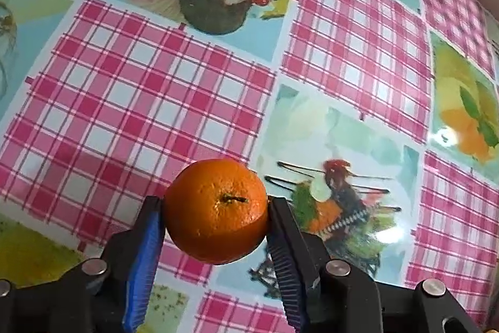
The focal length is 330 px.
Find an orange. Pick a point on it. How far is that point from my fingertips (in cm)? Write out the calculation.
Where the fingertips would meet: pixel (210, 203), depth ~ 13.1 cm
Orange: pixel (216, 204), depth ~ 10.4 cm
Forward = object depth - fingertip depth = 10.4 - 13.1 = -2.7 cm
Right of the fingertips ~ 0.2 cm
Down from the fingertips ~ -0.7 cm
Straight-line distance = sqrt(forward**2 + right**2 + down**2) = sqrt((-2.7)**2 + 0.2**2 + (-0.7)**2) = 2.8 cm
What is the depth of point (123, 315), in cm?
6.1
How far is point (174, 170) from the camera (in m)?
0.160
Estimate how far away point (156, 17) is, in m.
0.185
